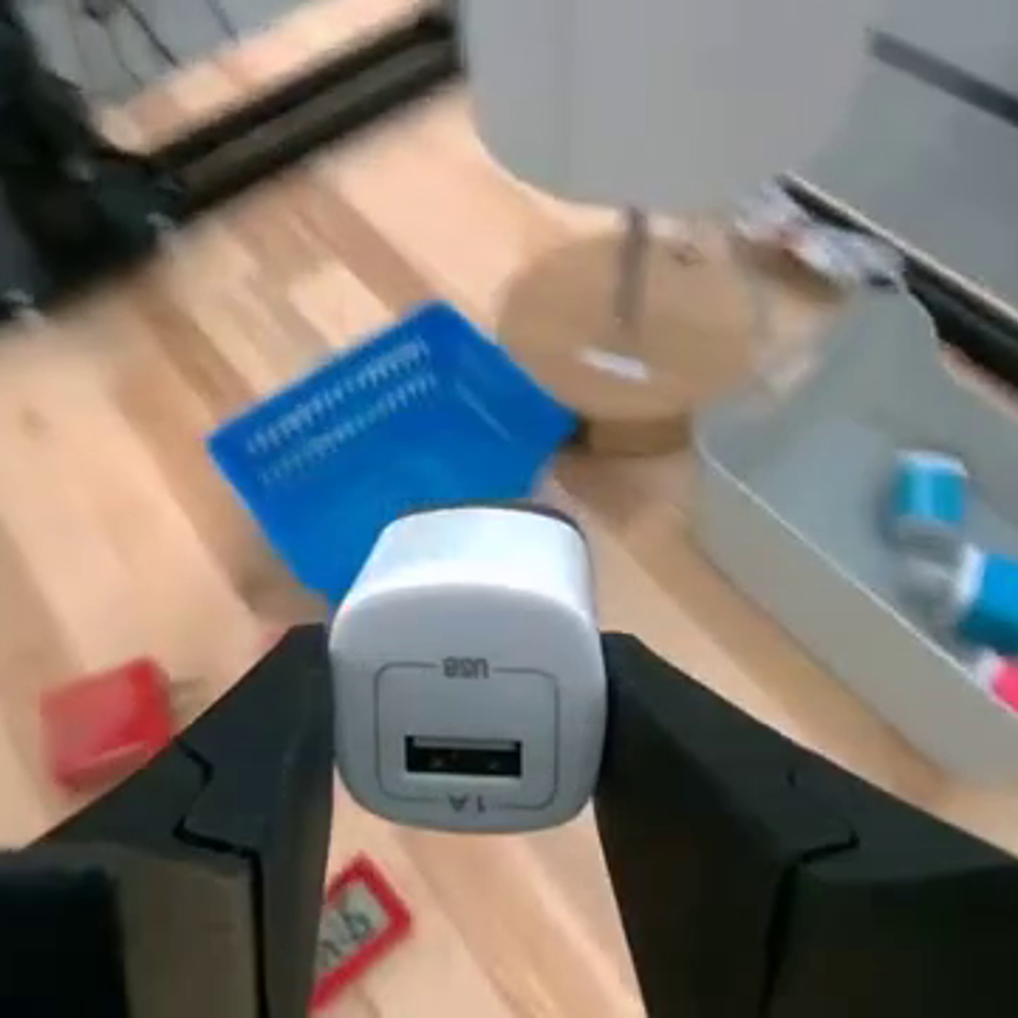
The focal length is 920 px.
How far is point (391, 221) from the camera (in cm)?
63.2
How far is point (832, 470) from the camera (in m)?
0.474
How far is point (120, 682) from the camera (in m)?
0.441
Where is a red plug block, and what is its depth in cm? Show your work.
Position in the image: (106, 711)
Opposite edges: (46, 745), (167, 707)
Size in the image = √((167 − 46)² + (745 − 707)²) = 127 px
Real size ≈ 5.9 cm
Distance = focal length × real size ÷ size in the image = 920 × 5.9 ÷ 127 = 42.7 cm
